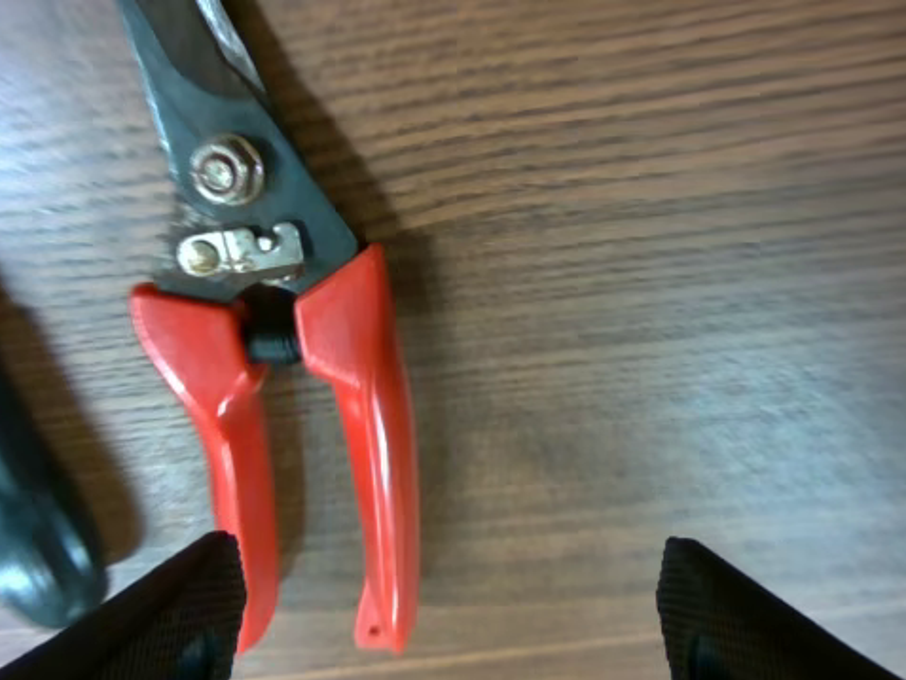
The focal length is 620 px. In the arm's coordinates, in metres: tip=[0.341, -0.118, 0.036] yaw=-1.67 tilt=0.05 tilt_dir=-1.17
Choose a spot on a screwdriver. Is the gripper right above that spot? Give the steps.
Screwdriver: pixel (33, 533)
Going straight down, the gripper lands at: (443, 406)
Offset right in the image ≈ -0.090 m
Offset up in the image ≈ -0.022 m
Image right, in the arm's axes = (cos(yaw), sin(yaw)) = (cos(-1.67), sin(-1.67)) = (-0.099, -0.995)
Image up, in the arm's axes = (-sin(yaw), cos(yaw)) = (0.995, -0.099)
Move = offset right × image right + offset up × image up = -0.090 × (-0.099, -0.995) + (-0.022) × (0.995, -0.099) = (-0.013, 0.092) m
New position = tip + move = (0.341, -0.118) + (-0.013, 0.092) = (0.328, -0.026) m
Length of the move = √((-0.013)² + 0.092²) = 0.093 m
Lined up (within 0.02 m)? 0.093 ≥ 0.02, so no
